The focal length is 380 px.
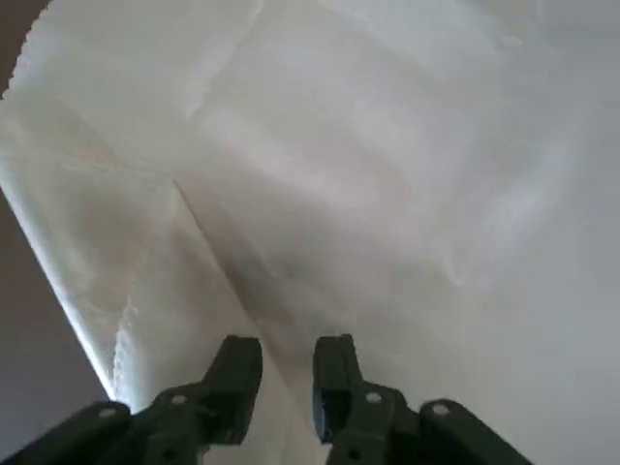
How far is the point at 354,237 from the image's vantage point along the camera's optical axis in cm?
19.1

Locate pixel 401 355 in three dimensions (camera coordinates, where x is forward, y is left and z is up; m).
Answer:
(0.199, -0.047, -0.063)

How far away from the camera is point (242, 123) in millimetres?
183

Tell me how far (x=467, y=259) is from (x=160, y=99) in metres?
0.17

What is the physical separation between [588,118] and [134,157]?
225 mm

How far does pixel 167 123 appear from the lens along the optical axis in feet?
0.60

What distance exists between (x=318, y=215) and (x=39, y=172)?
0.14 metres

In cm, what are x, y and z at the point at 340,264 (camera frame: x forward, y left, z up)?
(19.3, -1.4, -1.5)

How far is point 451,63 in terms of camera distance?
180mm

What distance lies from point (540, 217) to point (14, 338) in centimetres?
28.2

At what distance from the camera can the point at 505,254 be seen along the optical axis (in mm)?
192

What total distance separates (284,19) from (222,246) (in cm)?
11.4

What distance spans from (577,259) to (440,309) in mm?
75

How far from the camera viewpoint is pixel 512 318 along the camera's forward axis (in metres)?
0.20

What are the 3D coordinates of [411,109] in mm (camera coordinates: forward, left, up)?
(183, -48, 62)

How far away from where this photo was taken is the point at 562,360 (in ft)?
0.66

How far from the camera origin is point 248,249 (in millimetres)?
191

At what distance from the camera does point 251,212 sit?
7.44 inches
